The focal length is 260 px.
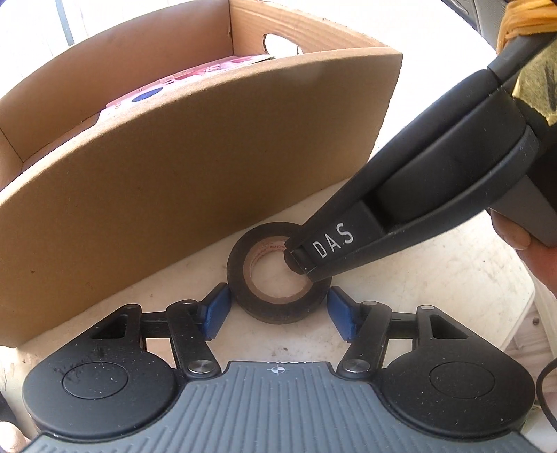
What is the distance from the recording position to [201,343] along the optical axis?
2.90 inches

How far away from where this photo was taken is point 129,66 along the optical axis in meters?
0.23

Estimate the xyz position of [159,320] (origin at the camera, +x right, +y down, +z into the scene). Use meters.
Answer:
(-0.048, 0.034, 0.091)

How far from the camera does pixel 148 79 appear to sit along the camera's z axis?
0.26 metres

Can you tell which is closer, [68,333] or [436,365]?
[436,365]

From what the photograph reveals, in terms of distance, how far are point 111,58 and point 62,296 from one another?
0.27 m

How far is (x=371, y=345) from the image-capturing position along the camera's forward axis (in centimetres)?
7.3

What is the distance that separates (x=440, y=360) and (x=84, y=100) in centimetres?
40.0

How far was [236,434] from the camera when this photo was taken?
0.131ft

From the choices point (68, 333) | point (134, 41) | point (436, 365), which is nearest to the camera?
point (436, 365)

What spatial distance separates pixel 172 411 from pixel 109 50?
34.9cm

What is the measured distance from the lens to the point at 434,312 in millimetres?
87

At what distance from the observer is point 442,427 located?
35 mm

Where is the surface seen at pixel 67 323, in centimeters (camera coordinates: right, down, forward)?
(-16.5, 6.9, 14.1)

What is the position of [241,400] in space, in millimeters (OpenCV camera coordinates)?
(-9, 38, 50)

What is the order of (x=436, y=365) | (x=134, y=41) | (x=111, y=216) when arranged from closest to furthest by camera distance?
(x=436, y=365) → (x=111, y=216) → (x=134, y=41)

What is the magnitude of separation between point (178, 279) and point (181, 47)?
0.29m

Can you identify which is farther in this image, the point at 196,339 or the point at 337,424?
the point at 196,339

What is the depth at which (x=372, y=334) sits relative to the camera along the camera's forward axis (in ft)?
0.26

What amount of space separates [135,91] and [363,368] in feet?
1.21

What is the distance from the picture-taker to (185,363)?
62 mm
